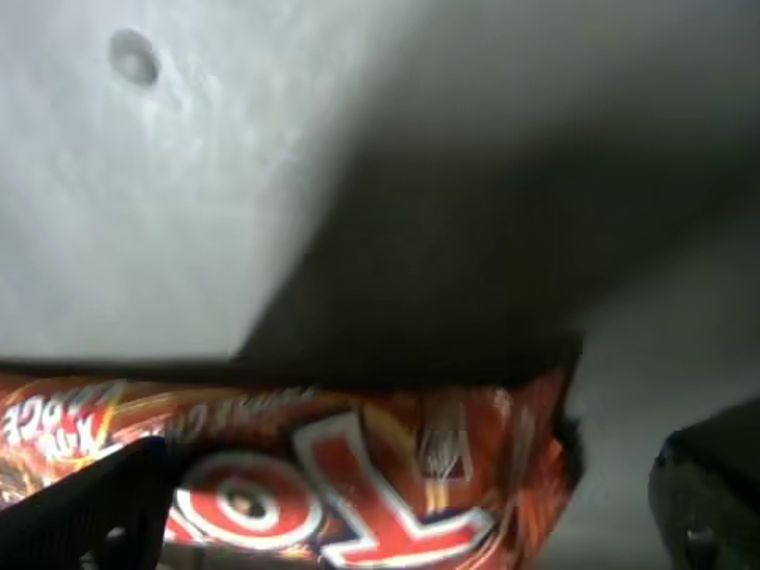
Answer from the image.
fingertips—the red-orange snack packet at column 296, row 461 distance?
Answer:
~20 mm
